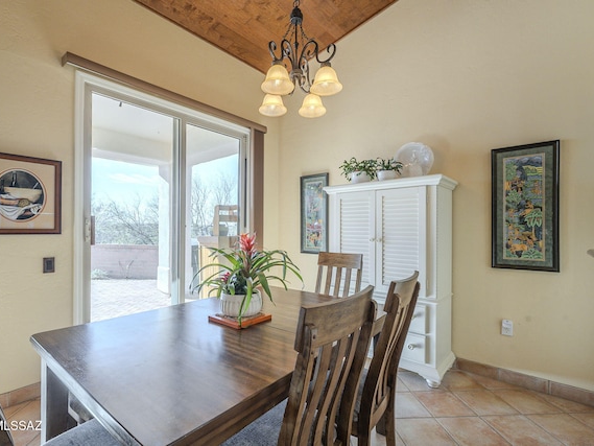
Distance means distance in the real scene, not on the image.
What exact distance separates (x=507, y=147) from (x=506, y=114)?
0.28 m

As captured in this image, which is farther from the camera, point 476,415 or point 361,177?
point 361,177

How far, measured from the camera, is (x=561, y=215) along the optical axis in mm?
2255

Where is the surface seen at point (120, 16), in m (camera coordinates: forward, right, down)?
(2.36, -1.44, -1.69)

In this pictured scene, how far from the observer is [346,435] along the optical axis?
107 cm

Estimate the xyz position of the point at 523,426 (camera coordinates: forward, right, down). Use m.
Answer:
(1.91, 1.40, 1.27)

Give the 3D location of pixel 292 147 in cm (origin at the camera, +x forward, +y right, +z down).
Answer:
(380, -6, -96)

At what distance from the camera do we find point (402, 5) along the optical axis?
118 inches

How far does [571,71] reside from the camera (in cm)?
225

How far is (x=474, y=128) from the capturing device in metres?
2.61

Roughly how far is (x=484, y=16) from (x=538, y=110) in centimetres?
94

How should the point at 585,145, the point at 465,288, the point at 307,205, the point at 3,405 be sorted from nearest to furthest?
the point at 3,405 → the point at 585,145 → the point at 465,288 → the point at 307,205

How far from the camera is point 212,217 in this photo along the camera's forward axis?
3240mm

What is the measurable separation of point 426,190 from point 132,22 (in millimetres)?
2794

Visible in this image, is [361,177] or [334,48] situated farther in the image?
[361,177]

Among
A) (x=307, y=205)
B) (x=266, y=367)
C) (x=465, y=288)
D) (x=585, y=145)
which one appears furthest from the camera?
(x=307, y=205)

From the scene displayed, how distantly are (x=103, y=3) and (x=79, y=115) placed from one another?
3.06ft

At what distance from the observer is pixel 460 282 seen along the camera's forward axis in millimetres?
2670

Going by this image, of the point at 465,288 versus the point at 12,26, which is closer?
the point at 12,26

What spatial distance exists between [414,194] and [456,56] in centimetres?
135

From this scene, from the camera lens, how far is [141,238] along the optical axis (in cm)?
263

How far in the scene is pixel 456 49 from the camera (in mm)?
2699

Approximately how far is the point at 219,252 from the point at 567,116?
2.65 meters
